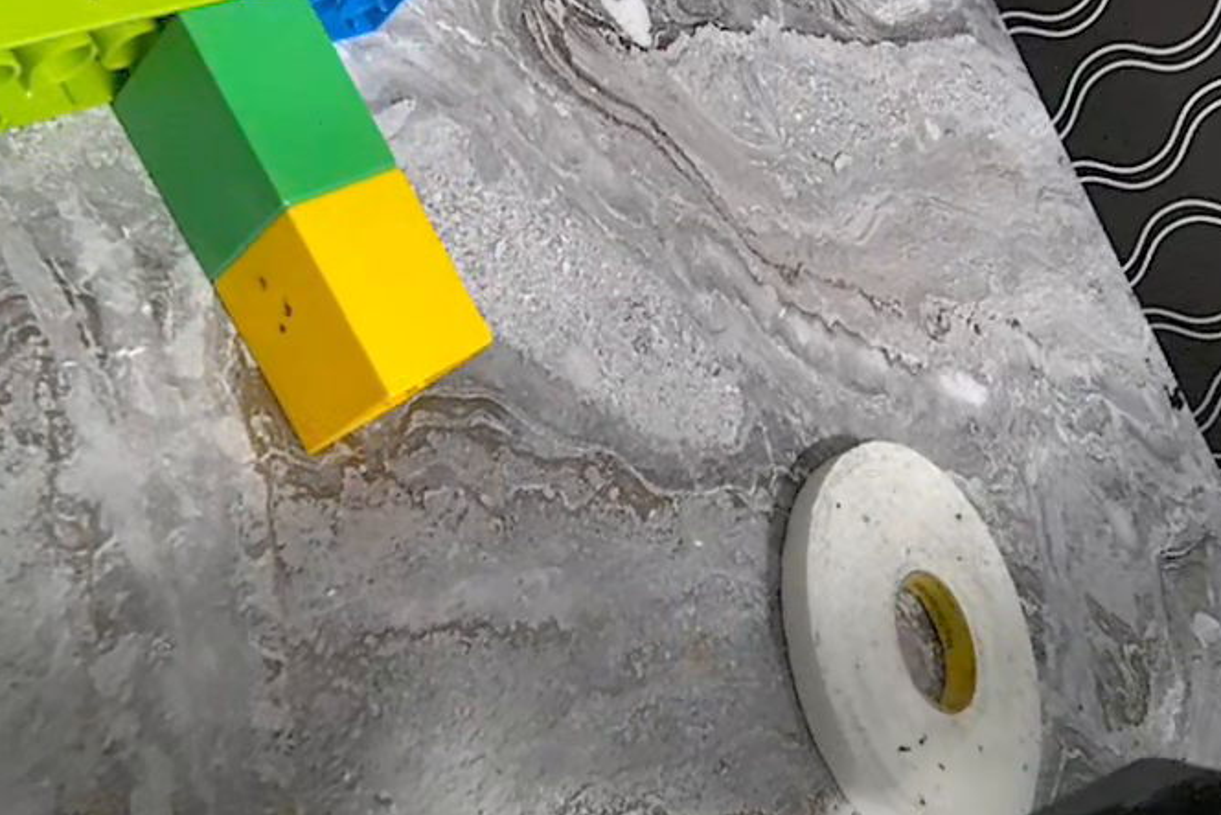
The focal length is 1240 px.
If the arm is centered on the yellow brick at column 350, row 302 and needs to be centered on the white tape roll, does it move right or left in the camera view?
Right.
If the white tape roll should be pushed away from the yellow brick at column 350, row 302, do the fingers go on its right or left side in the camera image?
Left.
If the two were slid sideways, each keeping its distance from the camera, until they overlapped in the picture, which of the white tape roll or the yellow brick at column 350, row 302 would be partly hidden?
The white tape roll.
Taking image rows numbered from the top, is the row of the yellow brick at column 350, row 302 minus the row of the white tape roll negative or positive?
Negative.
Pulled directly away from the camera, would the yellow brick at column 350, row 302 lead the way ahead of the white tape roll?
No.
